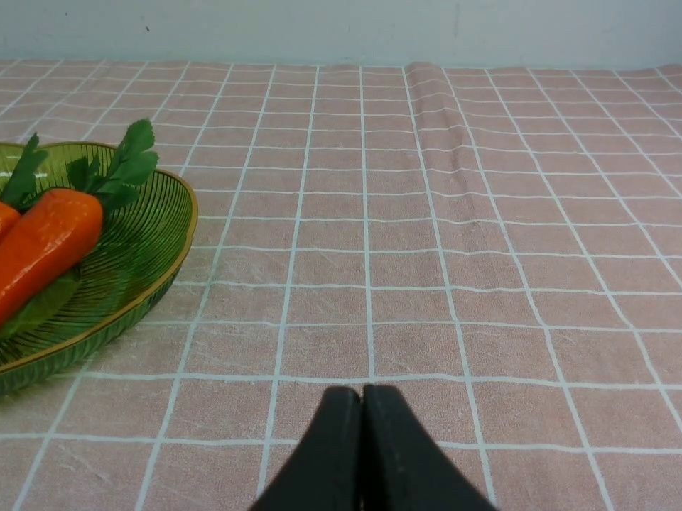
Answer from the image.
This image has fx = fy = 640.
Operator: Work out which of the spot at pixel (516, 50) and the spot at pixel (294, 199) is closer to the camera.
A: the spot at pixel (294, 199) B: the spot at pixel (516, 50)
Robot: A
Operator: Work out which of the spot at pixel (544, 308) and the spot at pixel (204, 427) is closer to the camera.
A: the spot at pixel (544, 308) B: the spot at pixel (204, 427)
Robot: B
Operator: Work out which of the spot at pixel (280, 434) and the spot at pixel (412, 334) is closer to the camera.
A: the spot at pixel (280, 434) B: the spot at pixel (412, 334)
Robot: A
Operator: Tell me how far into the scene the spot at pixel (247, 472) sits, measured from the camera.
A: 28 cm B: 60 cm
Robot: A
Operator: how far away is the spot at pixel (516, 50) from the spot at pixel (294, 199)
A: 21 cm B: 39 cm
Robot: B
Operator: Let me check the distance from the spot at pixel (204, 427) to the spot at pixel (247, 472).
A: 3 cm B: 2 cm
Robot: A
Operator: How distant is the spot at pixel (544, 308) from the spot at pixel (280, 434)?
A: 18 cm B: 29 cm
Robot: A
